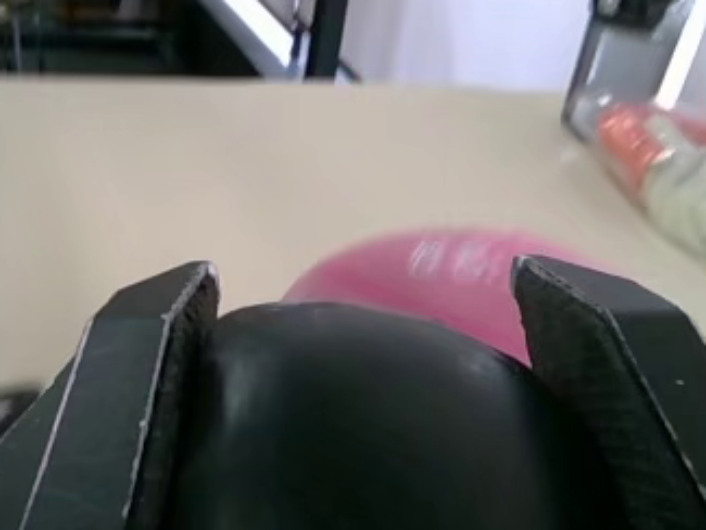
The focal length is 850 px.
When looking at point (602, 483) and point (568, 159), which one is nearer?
point (602, 483)

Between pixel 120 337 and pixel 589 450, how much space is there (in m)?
0.042

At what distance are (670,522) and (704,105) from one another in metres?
0.987

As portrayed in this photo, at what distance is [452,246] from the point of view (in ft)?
1.001

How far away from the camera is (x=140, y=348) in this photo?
0.234ft

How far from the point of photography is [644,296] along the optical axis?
0.259ft

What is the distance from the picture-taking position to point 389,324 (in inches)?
3.23

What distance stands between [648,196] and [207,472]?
66.7 centimetres

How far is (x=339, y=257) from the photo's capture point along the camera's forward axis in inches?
13.21

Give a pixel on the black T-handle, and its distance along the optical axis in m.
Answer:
[379, 524], 0.063 m

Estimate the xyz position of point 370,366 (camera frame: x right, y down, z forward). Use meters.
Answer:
(0.001, 0.009, 0.075)

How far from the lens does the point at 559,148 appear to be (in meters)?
0.813

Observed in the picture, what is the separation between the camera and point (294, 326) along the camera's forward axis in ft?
0.261

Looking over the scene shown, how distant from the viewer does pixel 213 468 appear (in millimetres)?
67

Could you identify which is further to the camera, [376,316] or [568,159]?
[568,159]

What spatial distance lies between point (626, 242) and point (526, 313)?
0.607 m

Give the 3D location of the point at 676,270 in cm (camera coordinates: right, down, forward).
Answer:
(23.9, 0.4, 64.4)
